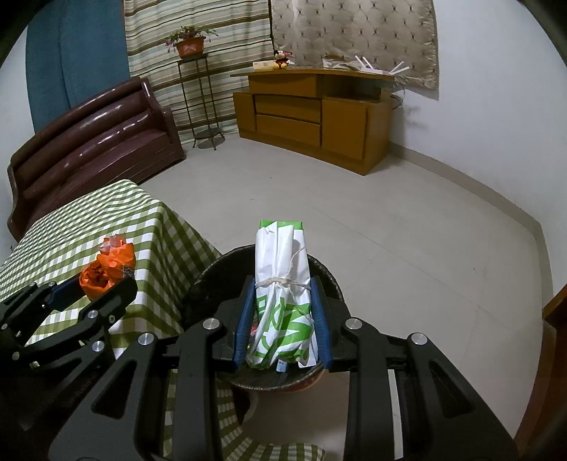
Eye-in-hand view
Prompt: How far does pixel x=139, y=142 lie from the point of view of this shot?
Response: 1.47 metres.

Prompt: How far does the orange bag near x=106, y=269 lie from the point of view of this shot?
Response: 0.11 metres.

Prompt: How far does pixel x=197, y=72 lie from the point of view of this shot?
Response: 1.52 metres.

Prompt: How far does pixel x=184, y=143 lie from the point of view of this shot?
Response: 1.96 metres.

